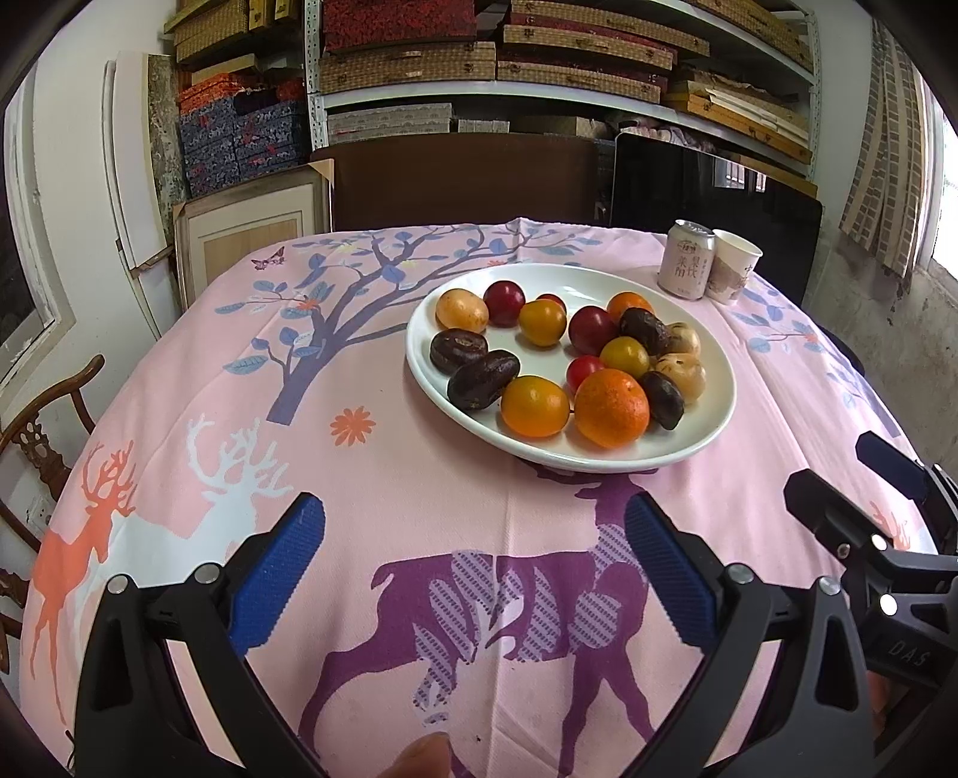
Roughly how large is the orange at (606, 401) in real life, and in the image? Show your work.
Real size: about 4.4 cm
Edges: (594, 373), (626, 444)
Apparent size = sqrt((626 - 594)^2 + (444 - 373)^2) = 78 px
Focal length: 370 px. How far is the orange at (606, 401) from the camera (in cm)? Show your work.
Depth = focal length * real size / apparent size = 370 * 4.4 / 78 = 20.9 cm
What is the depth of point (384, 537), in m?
0.181
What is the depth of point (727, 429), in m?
0.236
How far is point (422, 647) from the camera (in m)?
0.139
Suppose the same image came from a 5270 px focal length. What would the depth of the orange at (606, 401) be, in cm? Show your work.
Depth = focal length * real size / apparent size = 5270 * 4.4 / 78 = 297.3 cm
